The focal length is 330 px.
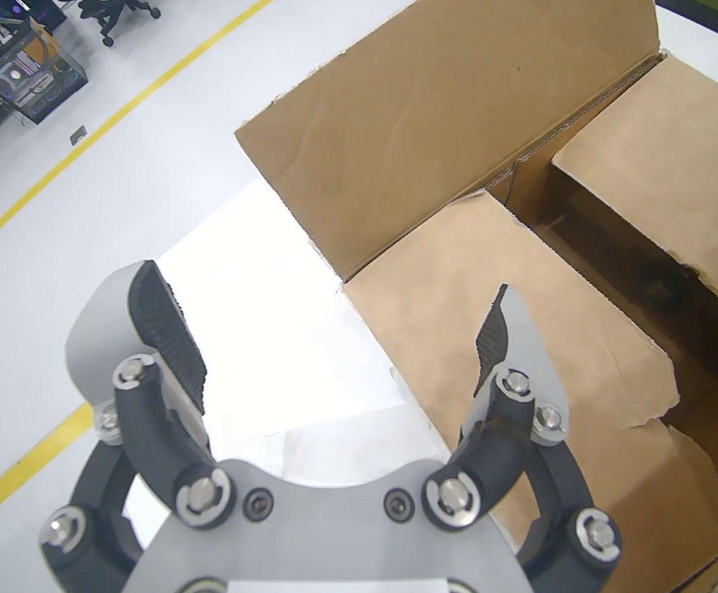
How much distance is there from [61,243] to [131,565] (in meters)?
1.978

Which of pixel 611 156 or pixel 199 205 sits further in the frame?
pixel 199 205

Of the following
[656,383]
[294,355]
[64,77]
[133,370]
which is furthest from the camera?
[64,77]

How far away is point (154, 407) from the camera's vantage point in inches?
2.72

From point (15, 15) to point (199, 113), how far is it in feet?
8.335

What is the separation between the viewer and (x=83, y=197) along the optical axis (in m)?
1.499

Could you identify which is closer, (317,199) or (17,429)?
(317,199)

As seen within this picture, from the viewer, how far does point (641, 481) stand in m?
0.166

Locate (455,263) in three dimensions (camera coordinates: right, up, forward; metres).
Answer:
(0.062, 0.021, 0.218)

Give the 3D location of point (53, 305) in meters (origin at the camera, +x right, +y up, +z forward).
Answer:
(-1.345, -0.045, 1.319)

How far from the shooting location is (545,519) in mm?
78

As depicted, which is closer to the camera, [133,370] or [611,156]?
[133,370]

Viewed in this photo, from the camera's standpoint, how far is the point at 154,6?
1965mm

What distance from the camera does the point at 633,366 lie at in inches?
7.07

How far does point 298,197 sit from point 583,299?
177 mm

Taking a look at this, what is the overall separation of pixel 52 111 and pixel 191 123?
4.196ft

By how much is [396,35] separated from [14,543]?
5.932 feet

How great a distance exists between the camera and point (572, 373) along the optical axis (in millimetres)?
185

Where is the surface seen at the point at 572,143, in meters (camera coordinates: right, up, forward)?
(0.165, 0.118, 0.253)

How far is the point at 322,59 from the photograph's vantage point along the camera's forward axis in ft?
4.727

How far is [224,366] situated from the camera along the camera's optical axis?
41.5 cm

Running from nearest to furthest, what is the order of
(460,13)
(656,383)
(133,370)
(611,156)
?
(133,370) < (656,383) < (460,13) < (611,156)

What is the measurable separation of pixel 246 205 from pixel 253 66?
4.949 feet
